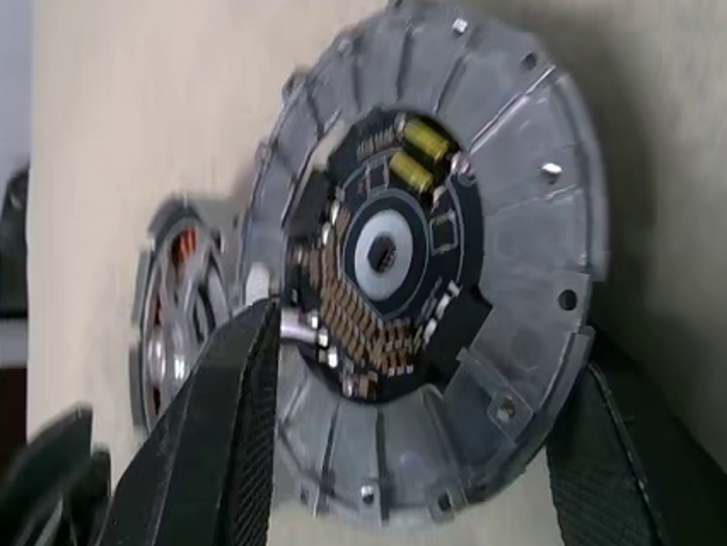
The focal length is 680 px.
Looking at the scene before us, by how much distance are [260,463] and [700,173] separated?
0.071m

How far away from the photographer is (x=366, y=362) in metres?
0.116

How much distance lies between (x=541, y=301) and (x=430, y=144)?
1.25 inches

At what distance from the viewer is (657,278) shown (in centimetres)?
10.0

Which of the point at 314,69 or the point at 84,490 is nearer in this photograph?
the point at 314,69

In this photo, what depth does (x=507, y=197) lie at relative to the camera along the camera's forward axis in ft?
0.303

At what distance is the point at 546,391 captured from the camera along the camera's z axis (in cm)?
8.5

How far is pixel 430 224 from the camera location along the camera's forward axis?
0.106 metres

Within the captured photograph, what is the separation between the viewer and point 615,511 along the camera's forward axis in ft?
0.245

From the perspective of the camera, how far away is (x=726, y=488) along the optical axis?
0.234ft

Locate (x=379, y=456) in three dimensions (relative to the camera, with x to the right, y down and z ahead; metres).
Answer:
(0.003, 0.029, 0.109)

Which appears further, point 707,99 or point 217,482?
point 707,99

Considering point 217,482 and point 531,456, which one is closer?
point 217,482

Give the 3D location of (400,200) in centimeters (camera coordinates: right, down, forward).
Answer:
(0.6, -1.2, 11.2)

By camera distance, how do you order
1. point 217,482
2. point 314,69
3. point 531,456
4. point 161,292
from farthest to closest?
point 161,292, point 314,69, point 531,456, point 217,482

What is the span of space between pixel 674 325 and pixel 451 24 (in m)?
0.054

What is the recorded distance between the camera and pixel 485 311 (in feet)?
0.310

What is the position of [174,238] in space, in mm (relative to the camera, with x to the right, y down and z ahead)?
(-56, -10, 198)

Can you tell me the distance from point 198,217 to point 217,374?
0.393 ft

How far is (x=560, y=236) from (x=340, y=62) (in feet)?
0.189

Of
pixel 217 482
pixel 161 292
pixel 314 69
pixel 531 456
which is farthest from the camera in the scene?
pixel 161 292

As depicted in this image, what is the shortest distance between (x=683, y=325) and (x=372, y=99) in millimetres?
60

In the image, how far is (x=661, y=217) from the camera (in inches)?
3.89
